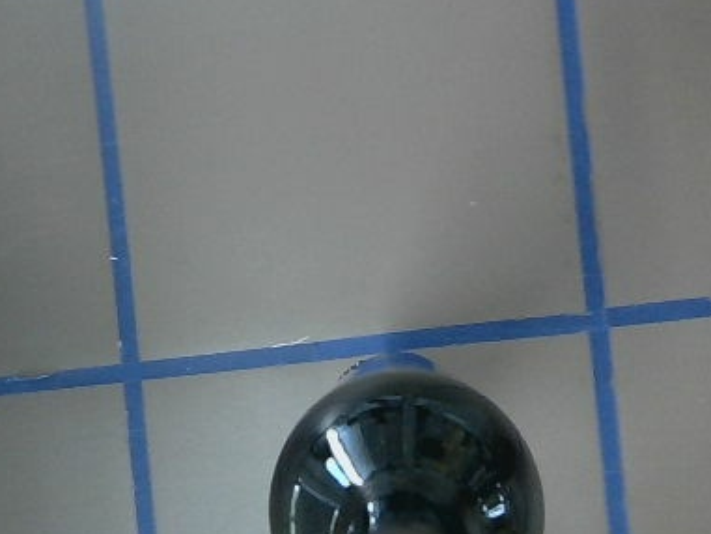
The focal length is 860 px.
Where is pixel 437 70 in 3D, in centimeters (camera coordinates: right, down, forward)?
(4.2, -10.0, 43.9)

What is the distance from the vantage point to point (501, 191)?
0.43m

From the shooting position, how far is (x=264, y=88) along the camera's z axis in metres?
0.45

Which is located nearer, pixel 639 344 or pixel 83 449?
pixel 639 344

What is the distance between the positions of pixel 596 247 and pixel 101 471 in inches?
11.11

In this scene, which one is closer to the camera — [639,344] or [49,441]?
[639,344]

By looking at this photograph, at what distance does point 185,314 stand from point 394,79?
163 millimetres

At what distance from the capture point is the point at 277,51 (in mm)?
449

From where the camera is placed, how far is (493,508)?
0.22m

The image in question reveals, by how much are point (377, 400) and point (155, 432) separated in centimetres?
25.1

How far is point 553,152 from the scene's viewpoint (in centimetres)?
43.3

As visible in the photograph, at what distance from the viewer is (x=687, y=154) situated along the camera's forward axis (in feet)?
1.40

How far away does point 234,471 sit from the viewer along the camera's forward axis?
44.9cm

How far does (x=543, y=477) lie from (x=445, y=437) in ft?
0.74

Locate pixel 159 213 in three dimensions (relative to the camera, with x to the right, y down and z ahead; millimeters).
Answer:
(-104, -28, 455)

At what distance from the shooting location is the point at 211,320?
0.45 m

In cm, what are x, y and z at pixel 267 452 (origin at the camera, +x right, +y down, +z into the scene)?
(-4.6, 9.7, 44.8)

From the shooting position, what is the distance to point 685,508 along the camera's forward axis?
0.42 m

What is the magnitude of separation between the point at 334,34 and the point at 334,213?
0.303 ft

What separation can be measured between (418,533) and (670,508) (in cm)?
30.5
